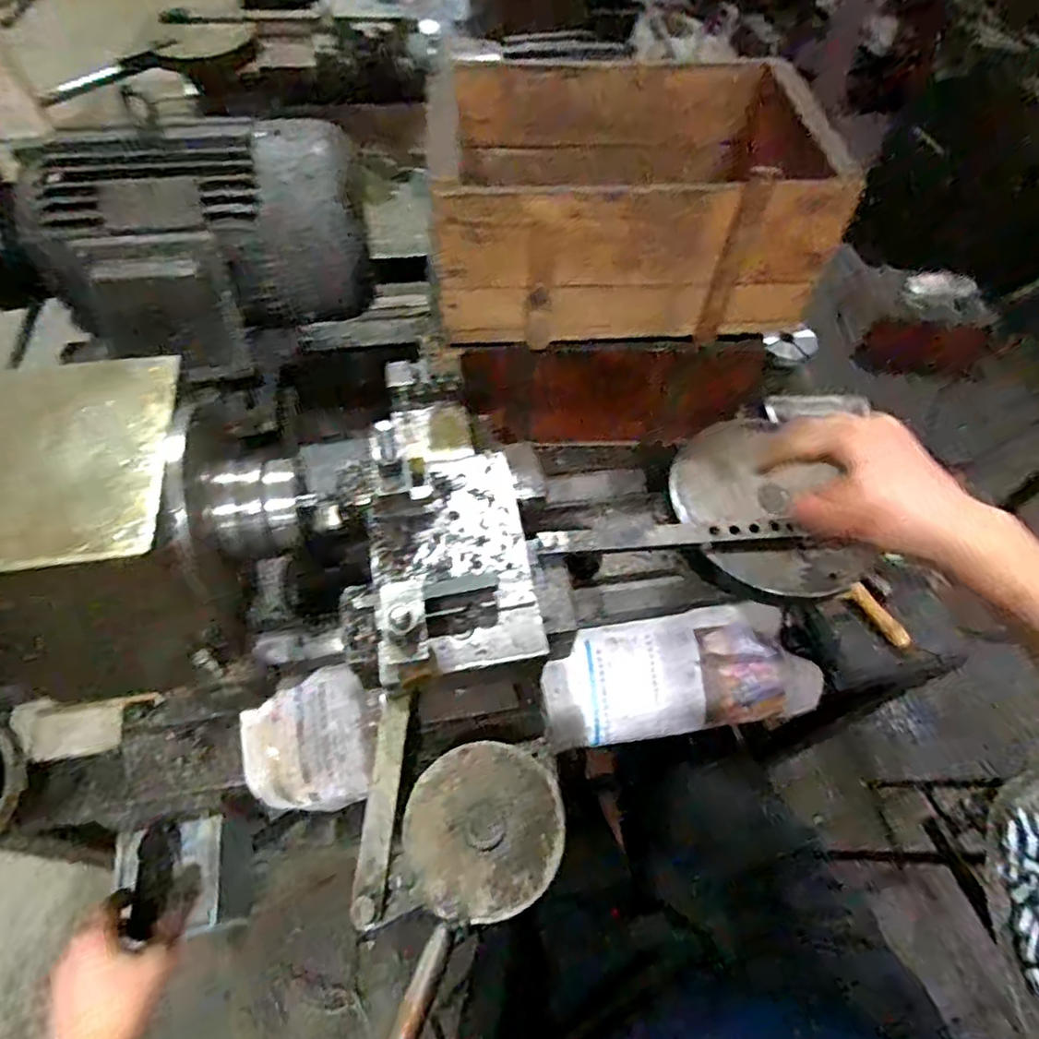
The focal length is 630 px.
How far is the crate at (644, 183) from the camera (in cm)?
62.6
